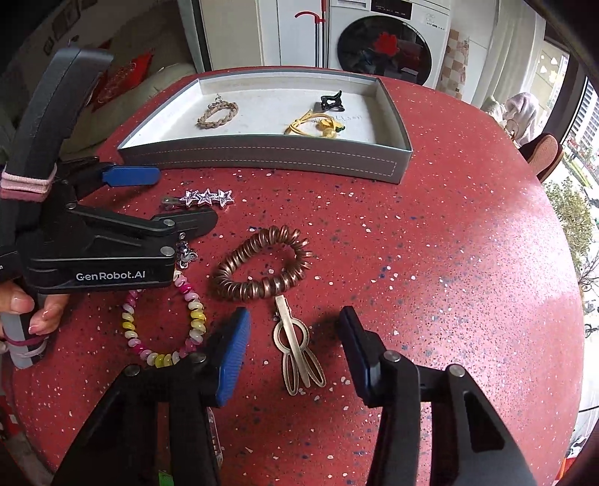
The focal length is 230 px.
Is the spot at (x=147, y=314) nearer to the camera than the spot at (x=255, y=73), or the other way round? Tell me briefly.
The spot at (x=147, y=314) is closest.
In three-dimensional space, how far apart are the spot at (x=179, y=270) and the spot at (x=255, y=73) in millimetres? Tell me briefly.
They're about 316 mm apart.
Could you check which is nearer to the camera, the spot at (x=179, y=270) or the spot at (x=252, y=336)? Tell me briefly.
The spot at (x=252, y=336) is in front.
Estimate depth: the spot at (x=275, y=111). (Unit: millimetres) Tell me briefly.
Roughly 241 mm.
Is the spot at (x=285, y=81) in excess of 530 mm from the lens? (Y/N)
N
